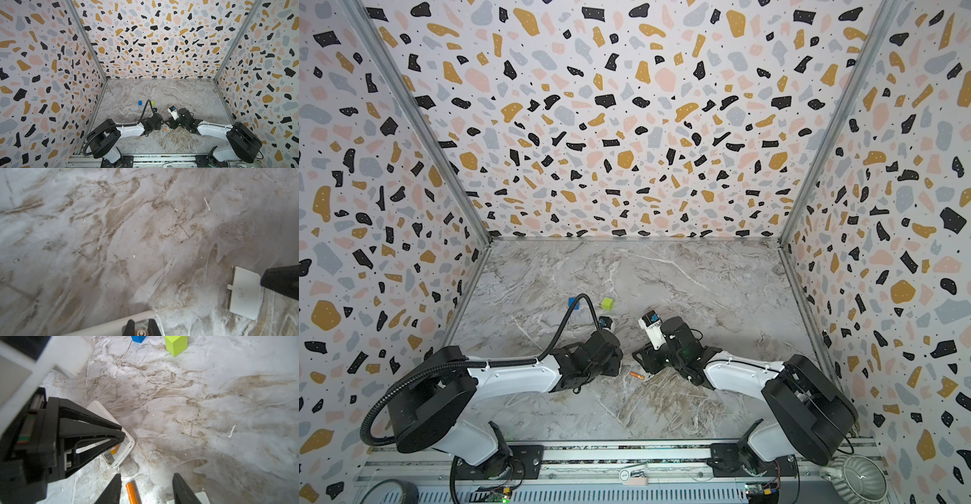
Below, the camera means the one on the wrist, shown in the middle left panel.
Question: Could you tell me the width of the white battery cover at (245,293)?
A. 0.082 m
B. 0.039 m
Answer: B. 0.039 m

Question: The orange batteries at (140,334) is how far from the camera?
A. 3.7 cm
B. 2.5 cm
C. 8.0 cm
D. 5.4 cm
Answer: C. 8.0 cm

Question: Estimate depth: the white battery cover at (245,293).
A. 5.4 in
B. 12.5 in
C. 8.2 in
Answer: A. 5.4 in

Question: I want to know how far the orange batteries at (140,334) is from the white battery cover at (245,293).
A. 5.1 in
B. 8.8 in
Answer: A. 5.1 in

